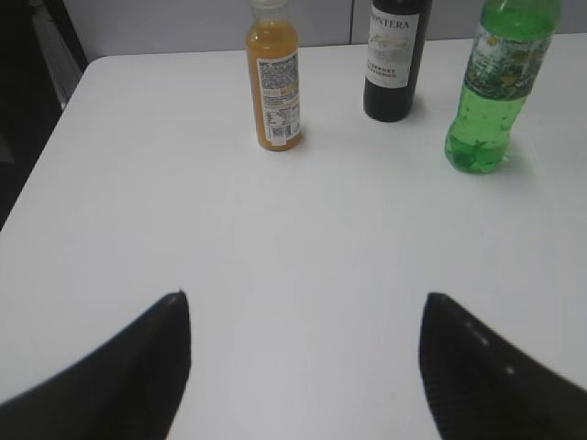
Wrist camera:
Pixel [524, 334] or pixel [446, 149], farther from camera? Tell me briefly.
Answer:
Checking pixel [524, 334] against pixel [446, 149], the farther from the camera turns out to be pixel [446, 149].
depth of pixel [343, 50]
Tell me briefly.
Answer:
Pixel [343, 50] lies at roughly 70.0cm from the camera.
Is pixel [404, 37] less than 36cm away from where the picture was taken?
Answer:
no
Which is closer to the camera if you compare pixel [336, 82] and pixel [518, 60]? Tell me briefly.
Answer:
Pixel [336, 82] and pixel [518, 60] differ in depth, and the closer of them is pixel [518, 60].
